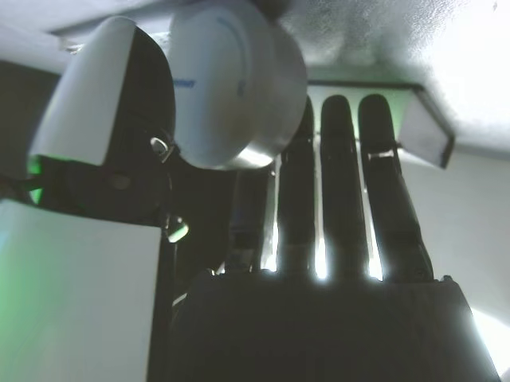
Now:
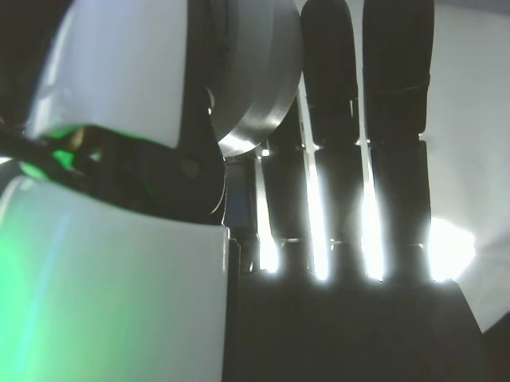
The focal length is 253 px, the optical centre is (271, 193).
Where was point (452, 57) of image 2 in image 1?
[494, 196]
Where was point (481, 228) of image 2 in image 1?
out of view
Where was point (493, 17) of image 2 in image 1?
out of view
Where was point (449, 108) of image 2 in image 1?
[496, 235]
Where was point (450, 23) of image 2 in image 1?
[489, 171]
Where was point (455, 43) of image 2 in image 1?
[495, 186]
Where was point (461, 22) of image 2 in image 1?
[498, 171]
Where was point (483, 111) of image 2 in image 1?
out of view
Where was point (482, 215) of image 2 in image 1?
out of view
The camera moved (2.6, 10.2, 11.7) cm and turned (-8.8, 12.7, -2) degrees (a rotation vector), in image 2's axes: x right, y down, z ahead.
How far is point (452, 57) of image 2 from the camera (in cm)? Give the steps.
In image 1: (494, 196)
Lens distortion: too large to triangulate
Estimated depth ≈ 25.1 cm
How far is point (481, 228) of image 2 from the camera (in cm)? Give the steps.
In image 1: out of view, so can't triangulate
Estimated depth ≈ 26.4 cm
